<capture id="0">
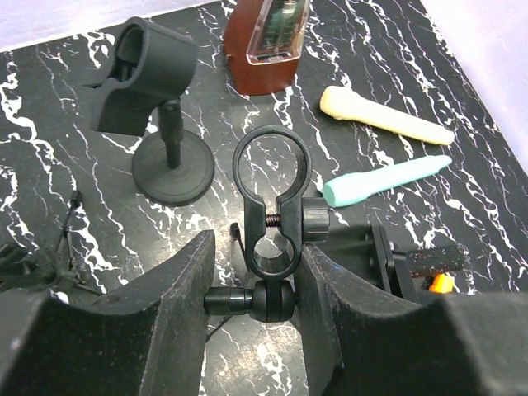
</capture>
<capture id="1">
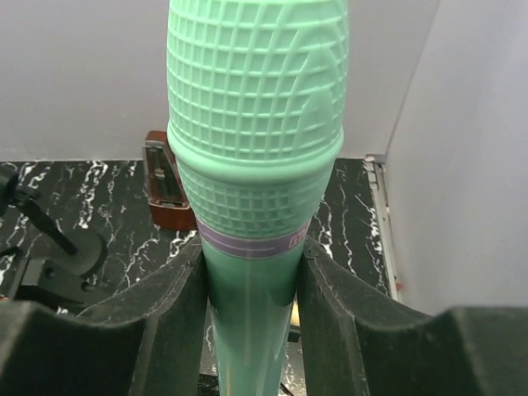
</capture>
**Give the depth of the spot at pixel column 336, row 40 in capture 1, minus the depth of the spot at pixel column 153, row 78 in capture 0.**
-13.8 centimeters.

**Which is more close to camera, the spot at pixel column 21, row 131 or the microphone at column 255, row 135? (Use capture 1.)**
The microphone at column 255, row 135.

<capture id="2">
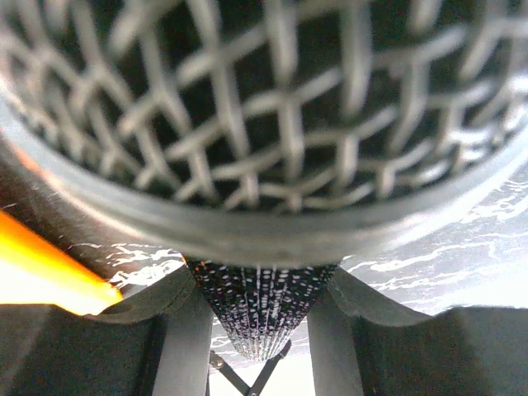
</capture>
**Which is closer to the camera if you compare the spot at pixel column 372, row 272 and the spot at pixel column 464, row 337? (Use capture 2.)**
The spot at pixel column 464, row 337.

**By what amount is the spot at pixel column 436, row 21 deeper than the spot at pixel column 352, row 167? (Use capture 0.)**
11.7 centimeters.

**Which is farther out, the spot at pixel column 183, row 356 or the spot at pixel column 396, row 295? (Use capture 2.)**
The spot at pixel column 396, row 295.

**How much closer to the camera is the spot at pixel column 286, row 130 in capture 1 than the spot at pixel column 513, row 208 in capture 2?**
13.9 centimeters.

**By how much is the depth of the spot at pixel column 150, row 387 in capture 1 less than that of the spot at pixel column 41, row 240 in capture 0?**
32.5 centimeters.

